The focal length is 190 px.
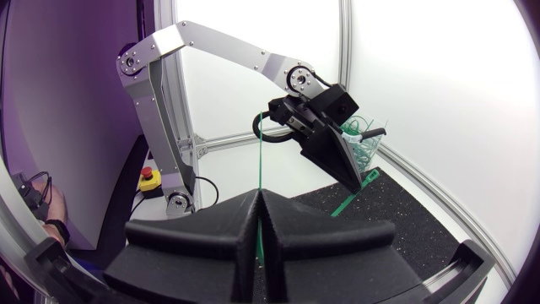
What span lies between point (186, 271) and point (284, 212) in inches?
1.65

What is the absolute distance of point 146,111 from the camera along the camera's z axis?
0.945ft

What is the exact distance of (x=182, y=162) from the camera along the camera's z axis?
0.36 m

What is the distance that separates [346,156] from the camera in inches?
7.84

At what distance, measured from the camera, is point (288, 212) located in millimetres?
66

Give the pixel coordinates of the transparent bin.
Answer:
[365, 145]

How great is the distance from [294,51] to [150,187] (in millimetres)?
724

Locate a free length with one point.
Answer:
[261,160]

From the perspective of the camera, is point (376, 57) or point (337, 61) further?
point (337, 61)

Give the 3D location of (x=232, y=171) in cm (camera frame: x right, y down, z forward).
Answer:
(-10.0, 9.6, 64.1)

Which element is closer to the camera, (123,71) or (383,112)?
(123,71)

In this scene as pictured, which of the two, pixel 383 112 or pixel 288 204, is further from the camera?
pixel 383 112

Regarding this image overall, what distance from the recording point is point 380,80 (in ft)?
2.10

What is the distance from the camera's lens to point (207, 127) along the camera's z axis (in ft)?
2.45

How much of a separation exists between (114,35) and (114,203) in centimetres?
192.8

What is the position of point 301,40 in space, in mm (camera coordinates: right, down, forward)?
(162, -416, 697)

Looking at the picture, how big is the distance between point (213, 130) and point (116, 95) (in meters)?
1.88

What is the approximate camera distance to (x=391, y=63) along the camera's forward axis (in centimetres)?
55.5

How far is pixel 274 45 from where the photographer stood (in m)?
0.68
